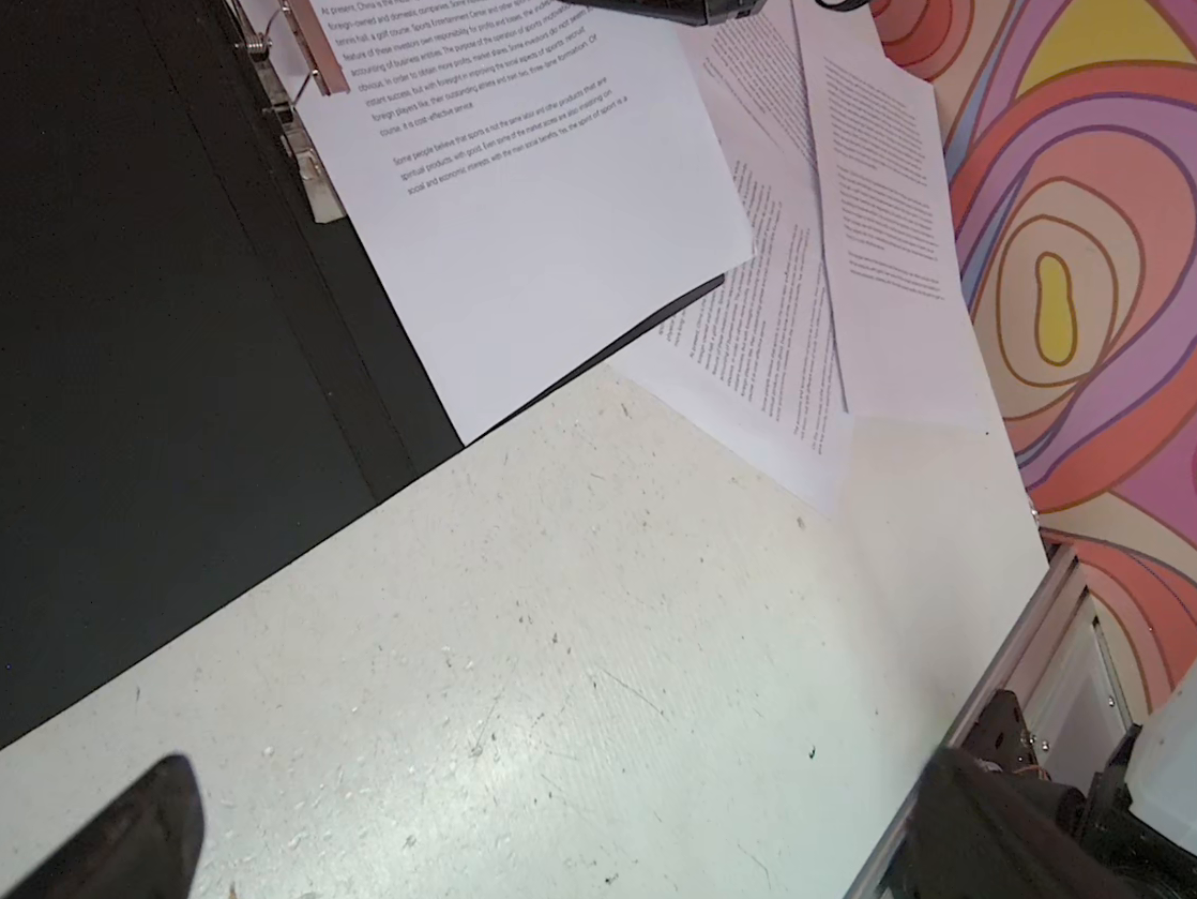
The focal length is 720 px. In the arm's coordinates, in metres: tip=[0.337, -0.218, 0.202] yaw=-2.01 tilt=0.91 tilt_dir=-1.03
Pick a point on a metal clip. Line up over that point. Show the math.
Metal clip: pixel (297, 4)
Going straight down, the gripper lands at: (214, 677)
Offset right in the picture ≈ 0.003 m
Offset up in the picture ≈ 0.248 m
Picture right, in the arm's axes = (cos(yaw), sin(yaw)) = (cos(-2.01), sin(-2.01)) = (-0.425, -0.905)
Picture up, in the arm's axes = (-sin(yaw), cos(yaw)) = (0.905, -0.425)
Move = offset right × picture right + offset up × picture up = 0.003 × (-0.425, -0.905) + 0.248 × (0.905, -0.425) = (0.223, -0.108) m
Target = tip + move = (0.337, -0.218) + (0.223, -0.108) = (0.560, -0.326) m
Length of the move = √(0.223² + (-0.108)²) = 0.248 m
Lined up to begin with (within 0.02 m)? 0.248 ≥ 0.02, so no
